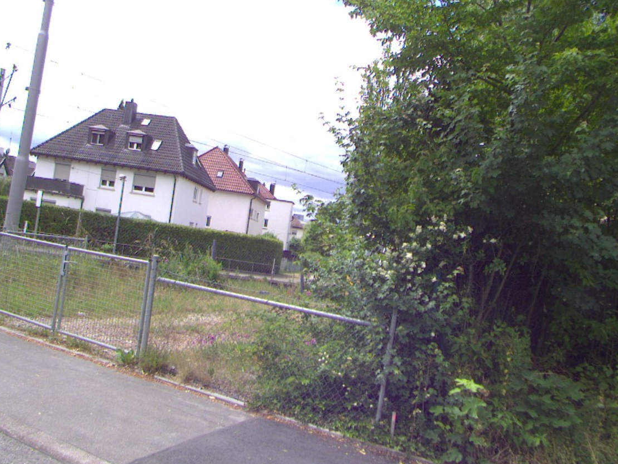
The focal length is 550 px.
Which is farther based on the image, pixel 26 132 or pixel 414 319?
pixel 26 132

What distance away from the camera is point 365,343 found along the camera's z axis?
4934 mm

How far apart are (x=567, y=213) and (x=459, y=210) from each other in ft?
2.69

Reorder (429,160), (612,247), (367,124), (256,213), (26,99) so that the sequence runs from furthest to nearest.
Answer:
(256,213) → (26,99) → (367,124) → (429,160) → (612,247)

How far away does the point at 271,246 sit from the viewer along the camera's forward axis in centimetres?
3547

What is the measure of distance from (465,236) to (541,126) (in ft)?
3.57

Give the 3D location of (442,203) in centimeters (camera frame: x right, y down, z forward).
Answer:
(112, -23, 469)

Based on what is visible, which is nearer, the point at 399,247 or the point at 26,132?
the point at 399,247

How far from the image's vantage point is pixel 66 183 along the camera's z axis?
126 feet

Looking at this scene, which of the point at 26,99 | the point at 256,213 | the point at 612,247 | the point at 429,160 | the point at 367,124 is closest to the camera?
the point at 612,247

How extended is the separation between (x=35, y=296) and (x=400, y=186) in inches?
257

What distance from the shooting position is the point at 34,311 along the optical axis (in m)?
7.58

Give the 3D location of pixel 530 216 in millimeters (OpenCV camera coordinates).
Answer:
(2053, -134, 5232)

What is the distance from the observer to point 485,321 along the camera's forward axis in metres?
4.86

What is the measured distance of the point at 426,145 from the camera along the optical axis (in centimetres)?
550

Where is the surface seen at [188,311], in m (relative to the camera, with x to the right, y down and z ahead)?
(-2.32, 1.47, 10.38)

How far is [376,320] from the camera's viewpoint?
4686 mm

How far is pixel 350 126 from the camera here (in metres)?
4.67

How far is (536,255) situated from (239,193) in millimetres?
51135

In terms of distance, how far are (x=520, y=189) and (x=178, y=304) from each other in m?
7.55

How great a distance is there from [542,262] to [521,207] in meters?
0.63

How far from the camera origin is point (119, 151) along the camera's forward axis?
4120 cm

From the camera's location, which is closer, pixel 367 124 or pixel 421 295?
pixel 421 295
